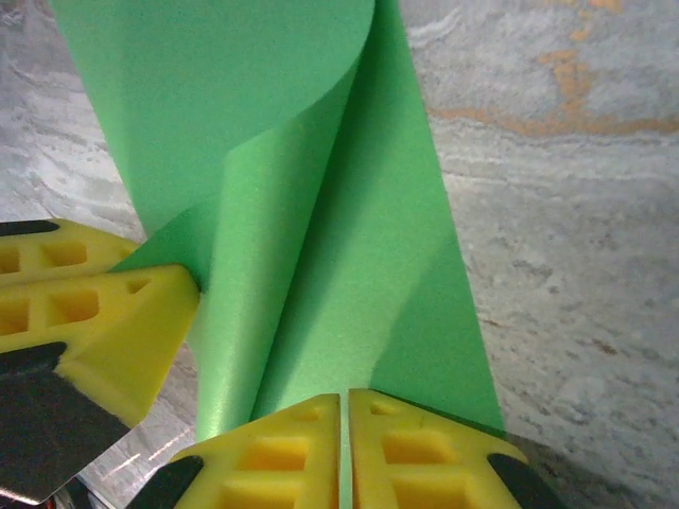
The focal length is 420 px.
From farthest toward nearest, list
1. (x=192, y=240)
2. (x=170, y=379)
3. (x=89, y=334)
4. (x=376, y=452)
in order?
(x=170, y=379) → (x=192, y=240) → (x=89, y=334) → (x=376, y=452)

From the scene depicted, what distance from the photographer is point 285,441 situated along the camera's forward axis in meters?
0.071

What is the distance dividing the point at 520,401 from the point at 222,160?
0.079 m

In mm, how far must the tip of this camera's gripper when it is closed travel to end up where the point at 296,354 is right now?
18

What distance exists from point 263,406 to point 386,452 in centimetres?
5.4

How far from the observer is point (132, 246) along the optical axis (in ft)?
0.371

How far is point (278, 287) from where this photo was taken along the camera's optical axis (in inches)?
3.53

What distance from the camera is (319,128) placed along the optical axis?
0.071 meters

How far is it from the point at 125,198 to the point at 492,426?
0.122 m

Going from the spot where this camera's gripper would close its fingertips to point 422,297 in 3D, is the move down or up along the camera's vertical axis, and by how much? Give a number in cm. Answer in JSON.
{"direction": "up", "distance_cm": 2.8}

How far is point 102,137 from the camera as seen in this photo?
0.421ft

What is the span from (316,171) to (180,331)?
64 mm

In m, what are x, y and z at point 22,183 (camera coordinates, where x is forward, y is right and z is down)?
(0.185, -0.143, -0.032)

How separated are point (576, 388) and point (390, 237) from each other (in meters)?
0.038

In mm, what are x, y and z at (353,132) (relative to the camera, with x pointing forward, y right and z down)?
(72, 2, -21)

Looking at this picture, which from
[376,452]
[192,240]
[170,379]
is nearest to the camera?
[376,452]

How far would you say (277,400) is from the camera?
0.110 meters

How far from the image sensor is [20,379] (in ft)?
0.256

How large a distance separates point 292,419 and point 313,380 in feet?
0.073

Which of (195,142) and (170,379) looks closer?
(195,142)

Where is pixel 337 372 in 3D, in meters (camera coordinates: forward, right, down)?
(0.093, -0.001, 0.026)

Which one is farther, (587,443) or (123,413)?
(123,413)

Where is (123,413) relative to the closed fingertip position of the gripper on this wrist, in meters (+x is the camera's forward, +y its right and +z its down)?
(0.006, -0.054, 0.003)

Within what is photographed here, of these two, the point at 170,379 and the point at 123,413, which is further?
the point at 170,379

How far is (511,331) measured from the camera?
0.220 ft

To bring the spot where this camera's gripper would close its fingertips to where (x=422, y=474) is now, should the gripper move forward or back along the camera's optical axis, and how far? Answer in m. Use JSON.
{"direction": "back", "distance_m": 0.034}

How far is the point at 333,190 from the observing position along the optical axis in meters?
0.078
